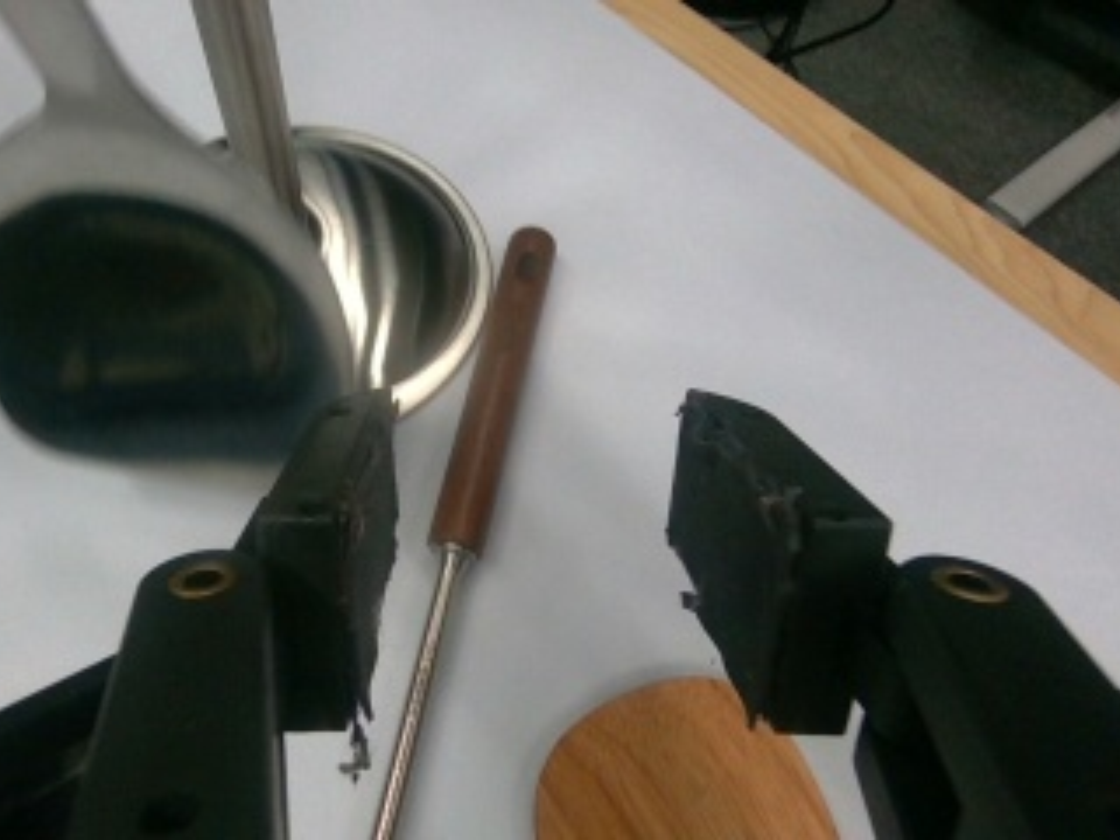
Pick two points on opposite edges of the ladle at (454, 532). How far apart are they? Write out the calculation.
Physical size ≈ 1.7 cm
Endpoints: (431, 527), (485, 540)
Size in the image = √((485 - 431)² + (540 - 527)²) = 56 px
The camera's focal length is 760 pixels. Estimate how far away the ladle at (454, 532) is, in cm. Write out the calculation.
Distance from the camera = focal length · physical size / size in the image = 760 · 1.7 / 56 = 23.1 cm
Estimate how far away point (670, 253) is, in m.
0.294
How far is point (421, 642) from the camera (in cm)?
21.7
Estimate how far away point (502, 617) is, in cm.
22.4
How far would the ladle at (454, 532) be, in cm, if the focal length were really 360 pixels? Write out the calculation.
Distance from the camera = focal length · physical size / size in the image = 360 · 1.7 / 56 = 10.9 cm
